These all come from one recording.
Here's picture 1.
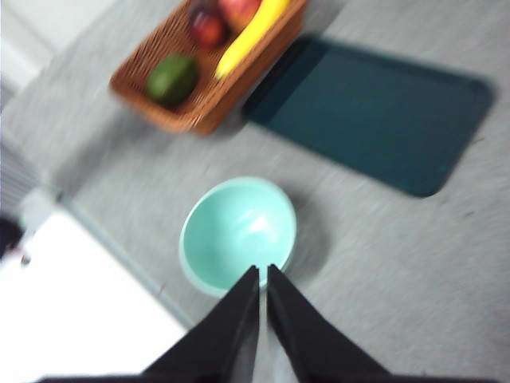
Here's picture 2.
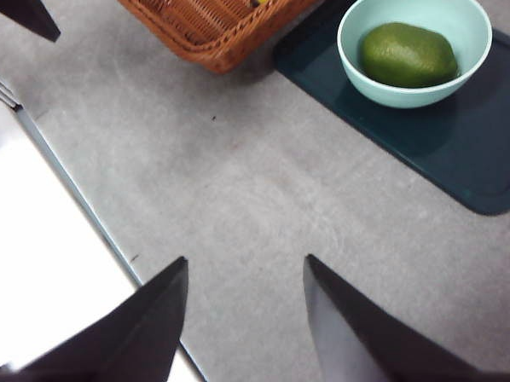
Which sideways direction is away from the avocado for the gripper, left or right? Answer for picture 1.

right

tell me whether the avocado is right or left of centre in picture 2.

right

